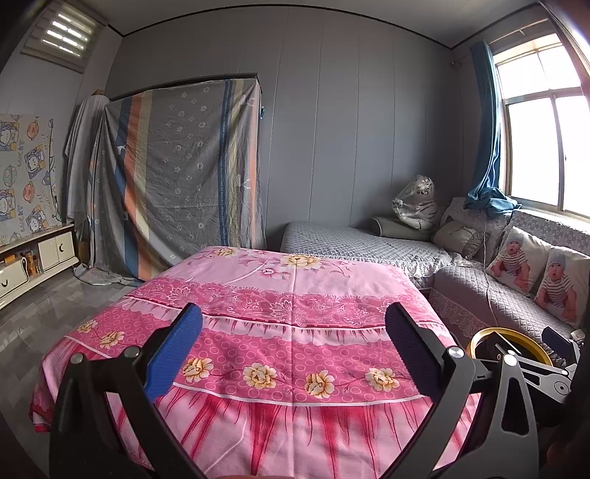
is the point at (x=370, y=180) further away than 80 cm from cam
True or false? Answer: true
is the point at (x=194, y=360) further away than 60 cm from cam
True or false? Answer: false
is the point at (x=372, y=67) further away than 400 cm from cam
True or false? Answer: false
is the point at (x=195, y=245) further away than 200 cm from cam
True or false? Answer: false
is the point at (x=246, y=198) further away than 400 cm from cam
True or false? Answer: false
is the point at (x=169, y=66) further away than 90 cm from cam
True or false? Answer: true
